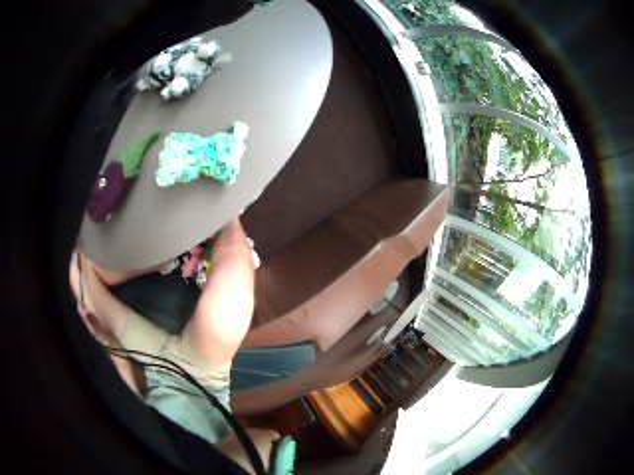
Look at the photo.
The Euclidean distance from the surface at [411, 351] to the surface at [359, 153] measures 5242 millimetres.
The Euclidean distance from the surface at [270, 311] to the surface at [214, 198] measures 522 millimetres.
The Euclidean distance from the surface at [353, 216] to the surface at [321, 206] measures 213 millimetres.
